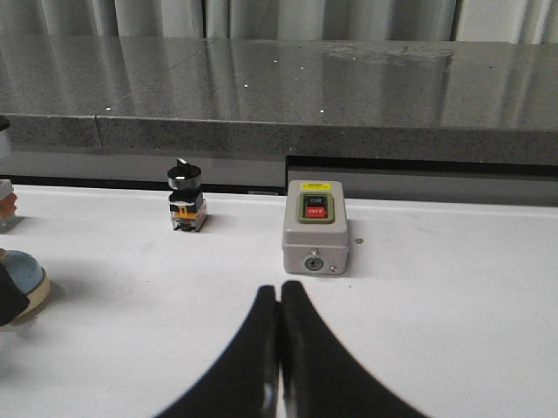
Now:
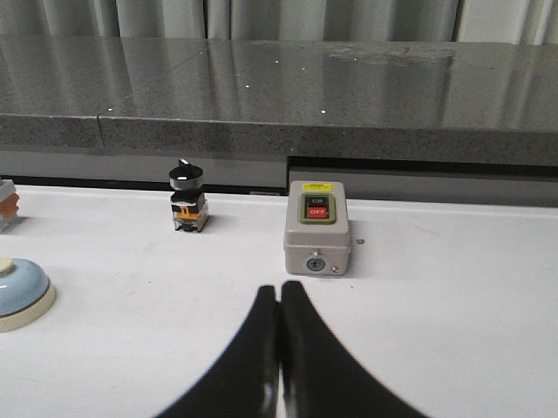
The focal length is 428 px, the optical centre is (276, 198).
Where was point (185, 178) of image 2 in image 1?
[183, 177]
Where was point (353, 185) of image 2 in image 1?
[352, 185]
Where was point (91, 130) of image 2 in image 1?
[89, 129]
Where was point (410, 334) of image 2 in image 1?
[408, 334]
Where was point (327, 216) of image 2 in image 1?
[325, 215]
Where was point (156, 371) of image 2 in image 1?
[154, 371]
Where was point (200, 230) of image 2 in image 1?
[198, 229]
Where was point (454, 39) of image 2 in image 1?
[453, 38]
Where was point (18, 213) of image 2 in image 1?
[16, 213]
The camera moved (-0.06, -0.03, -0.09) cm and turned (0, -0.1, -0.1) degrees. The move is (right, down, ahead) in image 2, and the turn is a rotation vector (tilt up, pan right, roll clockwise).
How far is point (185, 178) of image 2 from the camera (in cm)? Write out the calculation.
Same point in image 1: (183, 177)
Lens distortion: small
Without the rotation = (183, 177) rotated by (0, 0.1, 0.1) degrees = (184, 177)
Shift in x = 184 − 185 = -1 px, too small to triangulate
Estimated depth ≈ 43.3 cm
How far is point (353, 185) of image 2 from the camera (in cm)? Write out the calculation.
Same point in image 1: (352, 185)
Lens distortion: small
Without the rotation = (352, 185) rotated by (0, 0.1, 0.1) degrees = (353, 185)
Shift in x = 353 − 353 = 0 px, too small to triangulate
Estimated depth ≈ 52.5 cm
